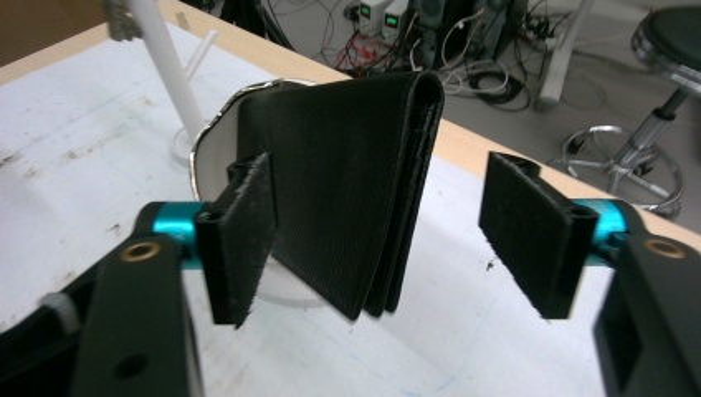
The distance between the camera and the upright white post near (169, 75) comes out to 0.295 meters.
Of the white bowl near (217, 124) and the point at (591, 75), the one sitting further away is the point at (591, 75).
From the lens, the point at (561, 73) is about 1.468 meters away.
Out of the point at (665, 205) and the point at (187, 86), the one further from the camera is the point at (665, 205).
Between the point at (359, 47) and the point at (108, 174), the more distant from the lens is the point at (359, 47).
